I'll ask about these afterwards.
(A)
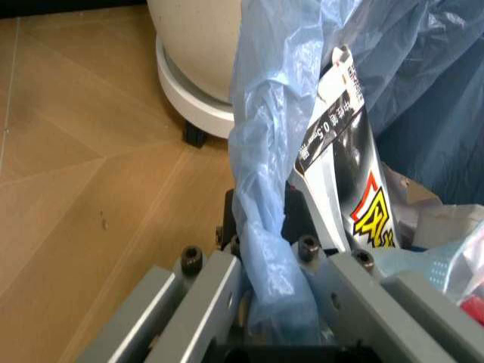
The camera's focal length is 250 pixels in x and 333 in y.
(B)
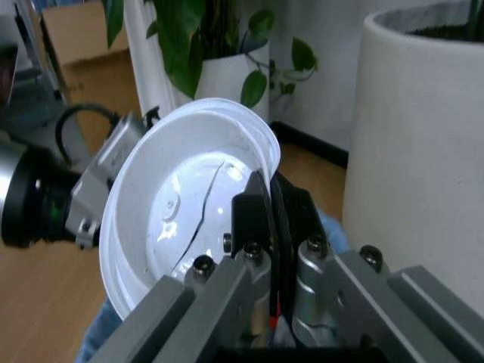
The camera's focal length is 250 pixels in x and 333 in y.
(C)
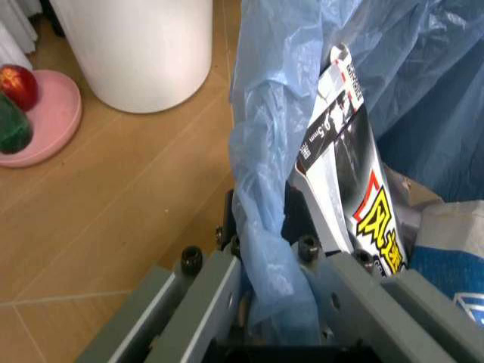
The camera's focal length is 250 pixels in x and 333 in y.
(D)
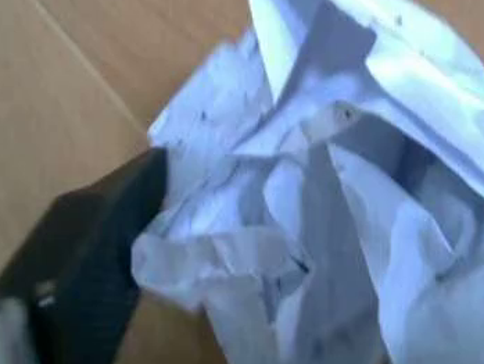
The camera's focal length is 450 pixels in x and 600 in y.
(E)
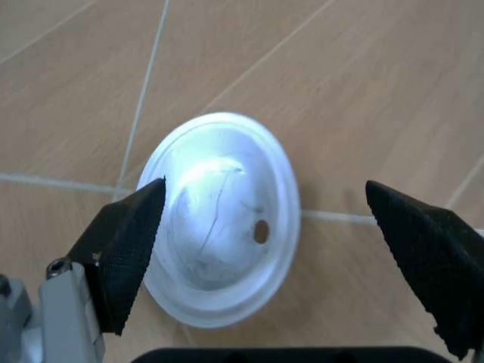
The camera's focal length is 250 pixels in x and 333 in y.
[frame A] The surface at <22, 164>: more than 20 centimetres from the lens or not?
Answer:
Yes
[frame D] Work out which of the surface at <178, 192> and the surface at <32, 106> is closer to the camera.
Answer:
The surface at <178, 192>
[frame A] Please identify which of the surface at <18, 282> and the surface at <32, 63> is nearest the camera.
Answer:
The surface at <18, 282>
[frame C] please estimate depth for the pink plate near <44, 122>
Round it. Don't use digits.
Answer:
Fifty-six centimetres
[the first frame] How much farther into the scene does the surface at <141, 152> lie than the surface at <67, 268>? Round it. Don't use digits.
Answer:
Twelve centimetres
